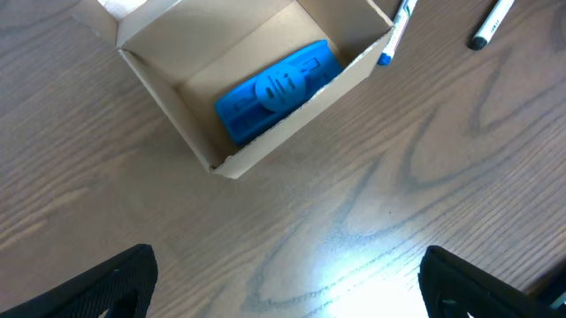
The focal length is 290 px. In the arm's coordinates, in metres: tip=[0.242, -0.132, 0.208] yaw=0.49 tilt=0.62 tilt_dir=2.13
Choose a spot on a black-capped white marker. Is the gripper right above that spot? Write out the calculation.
Black-capped white marker: pixel (482, 38)
Where the gripper would land: (293, 223)
Gap right in the image ≈ 0.207 m
Gap up in the image ≈ 0.201 m
Image right, in the arm's axes = (cos(yaw), sin(yaw)) = (cos(0.49), sin(0.49)) = (0.882, 0.471)
Image up, in the arm's axes = (-sin(yaw), cos(yaw)) = (-0.471, 0.882)
Move = gap right × image right + gap up × image up = 0.207 × (0.882, 0.471) + 0.201 × (-0.471, 0.882) = (0.088, 0.275) m
Target = tip + move = (0.242, -0.132) + (0.088, 0.275) = (0.330, 0.143) m
Distance to move = √(0.088² + 0.275²) = 0.289 m
Lined up (within 0.02 m)? 0.289 ≥ 0.02, so no
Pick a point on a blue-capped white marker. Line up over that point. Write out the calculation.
Blue-capped white marker: pixel (403, 18)
Where the gripper would land: (293, 223)
Gap right in the image ≈ 0.124 m
Gap up in the image ≈ 0.226 m
Image right, in the arm's axes = (cos(yaw), sin(yaw)) = (cos(0.49), sin(0.49)) = (0.882, 0.471)
Image up, in the arm's axes = (-sin(yaw), cos(yaw)) = (-0.471, 0.882)
Move = gap right × image right + gap up × image up = 0.124 × (0.882, 0.471) + 0.226 × (-0.471, 0.882) = (0.003, 0.258) m
Target = tip + move = (0.242, -0.132) + (0.003, 0.258) = (0.245, 0.126) m
Distance to move = √(0.003² + 0.258²) = 0.258 m
Lined up before moving (within 0.02 m)? 0.258 ≥ 0.02, so no
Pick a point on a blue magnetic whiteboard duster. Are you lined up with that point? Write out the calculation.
Blue magnetic whiteboard duster: pixel (274, 93)
Where the gripper would land: (293, 223)
Gap right in the image ≈ -0.019 m
Gap up in the image ≈ 0.136 m
Image right, in the arm's axes = (cos(yaw), sin(yaw)) = (cos(0.49), sin(0.49)) = (0.882, 0.471)
Image up, in the arm's axes = (-sin(yaw), cos(yaw)) = (-0.471, 0.882)
Move = gap right × image right + gap up × image up = -0.019 × (0.882, 0.471) + 0.136 × (-0.471, 0.882) = (-0.081, 0.111) m
Target = tip + move = (0.242, -0.132) + (-0.081, 0.111) = (0.161, -0.021) m
Distance to move = √((-0.081)² + 0.111²) = 0.137 m
Lined up (within 0.02 m)? 0.137 ≥ 0.02, so no
